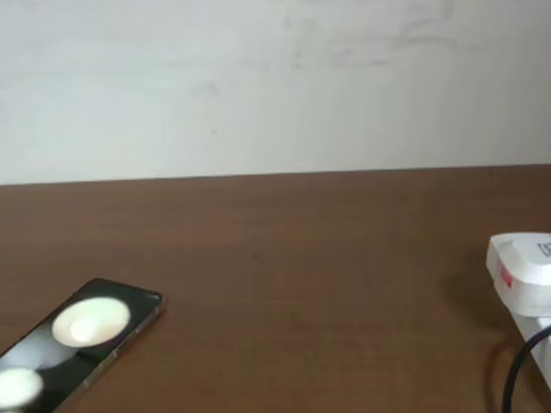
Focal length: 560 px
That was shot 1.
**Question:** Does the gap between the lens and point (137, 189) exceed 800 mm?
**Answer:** nope

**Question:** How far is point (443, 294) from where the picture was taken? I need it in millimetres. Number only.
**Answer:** 417

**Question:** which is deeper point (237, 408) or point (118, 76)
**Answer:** point (118, 76)

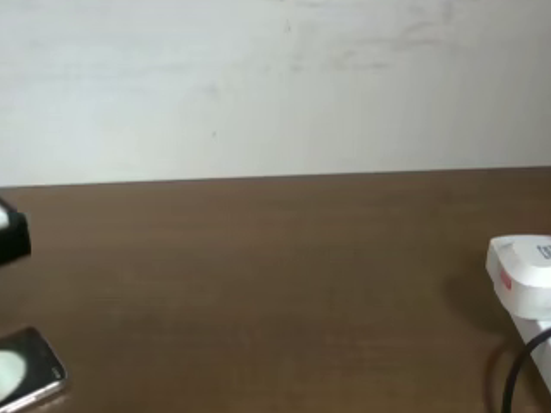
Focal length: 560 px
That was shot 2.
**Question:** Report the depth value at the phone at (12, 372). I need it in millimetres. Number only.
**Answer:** 340

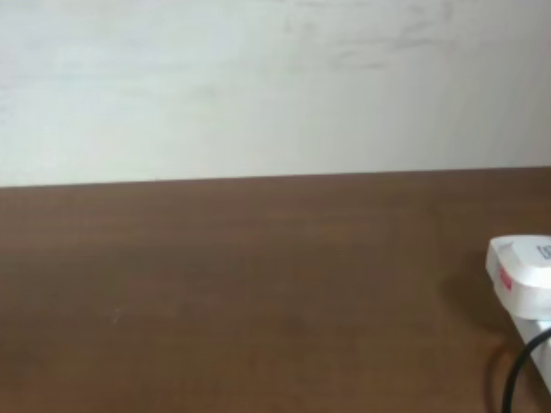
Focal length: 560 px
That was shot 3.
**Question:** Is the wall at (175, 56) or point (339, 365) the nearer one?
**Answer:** point (339, 365)

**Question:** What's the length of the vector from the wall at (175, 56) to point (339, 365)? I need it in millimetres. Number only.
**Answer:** 361

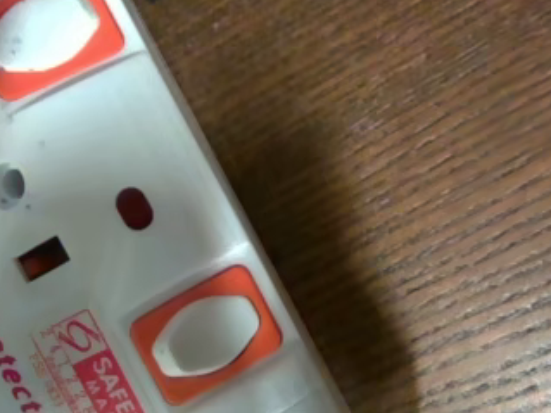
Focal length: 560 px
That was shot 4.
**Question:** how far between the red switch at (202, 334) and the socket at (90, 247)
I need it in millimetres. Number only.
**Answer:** 22

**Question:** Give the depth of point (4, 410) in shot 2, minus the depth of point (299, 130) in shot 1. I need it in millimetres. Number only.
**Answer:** -293

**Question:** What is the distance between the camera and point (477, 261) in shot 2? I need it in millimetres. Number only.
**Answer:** 459

